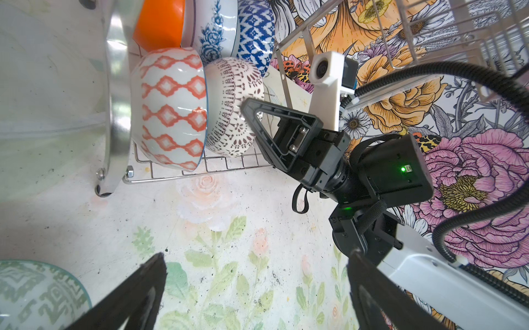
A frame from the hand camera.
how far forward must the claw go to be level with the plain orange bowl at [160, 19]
15.2 centimetres.
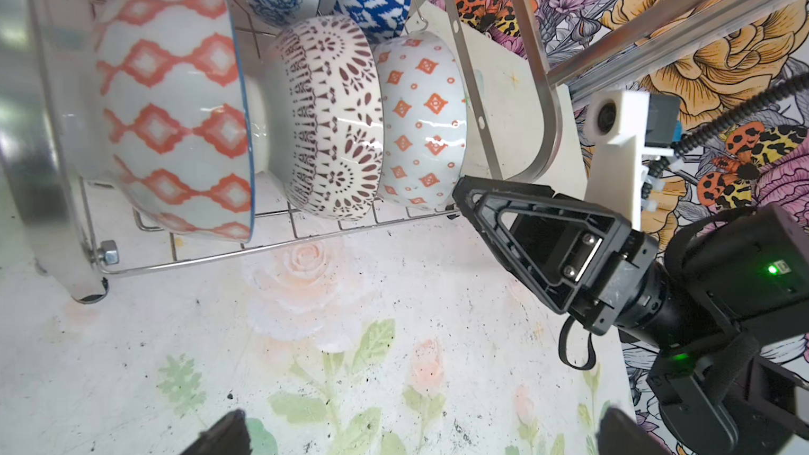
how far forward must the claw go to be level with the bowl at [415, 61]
17.2 centimetres.
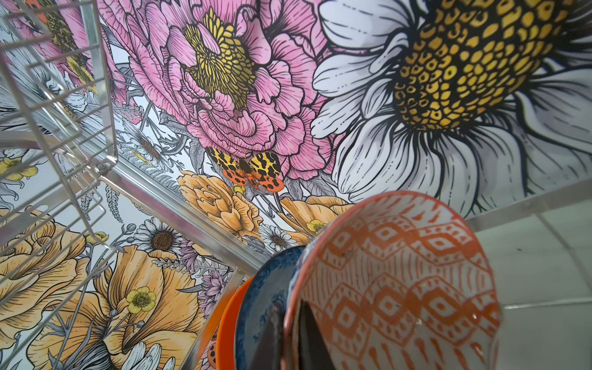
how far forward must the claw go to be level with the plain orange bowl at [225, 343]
3.6 centimetres.
